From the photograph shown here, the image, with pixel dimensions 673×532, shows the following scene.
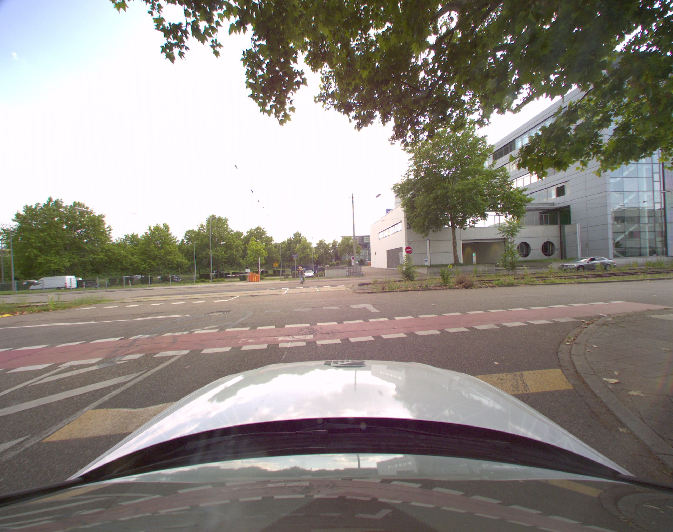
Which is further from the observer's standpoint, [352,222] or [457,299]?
[352,222]

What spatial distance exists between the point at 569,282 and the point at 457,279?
6257 mm

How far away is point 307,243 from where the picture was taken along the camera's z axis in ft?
224

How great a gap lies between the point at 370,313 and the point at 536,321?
407 centimetres

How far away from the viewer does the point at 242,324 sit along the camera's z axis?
22.3ft

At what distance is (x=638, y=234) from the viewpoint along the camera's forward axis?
1441 inches

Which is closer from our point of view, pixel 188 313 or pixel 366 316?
pixel 366 316

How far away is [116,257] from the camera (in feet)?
163

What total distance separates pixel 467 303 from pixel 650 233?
156 feet

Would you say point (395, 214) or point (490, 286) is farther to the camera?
point (395, 214)

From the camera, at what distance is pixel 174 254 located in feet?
195

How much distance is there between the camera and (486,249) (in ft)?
146

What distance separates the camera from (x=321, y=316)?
7.49 meters

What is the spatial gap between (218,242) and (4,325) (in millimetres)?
67499

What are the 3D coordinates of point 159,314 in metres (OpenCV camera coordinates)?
(-6.68, 1.81, 9.25)

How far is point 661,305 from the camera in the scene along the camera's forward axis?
7.03m

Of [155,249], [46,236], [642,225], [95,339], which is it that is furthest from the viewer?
[155,249]

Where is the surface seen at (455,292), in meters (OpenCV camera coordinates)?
(5.42, 1.30, 11.96)

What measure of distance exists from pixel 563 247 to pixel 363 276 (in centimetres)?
3385

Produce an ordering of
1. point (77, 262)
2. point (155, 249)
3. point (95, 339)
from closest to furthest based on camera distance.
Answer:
point (95, 339), point (77, 262), point (155, 249)

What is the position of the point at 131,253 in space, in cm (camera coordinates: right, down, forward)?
(-5035, -252, 6048)

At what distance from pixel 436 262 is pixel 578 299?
29.5 meters

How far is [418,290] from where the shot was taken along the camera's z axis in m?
13.3
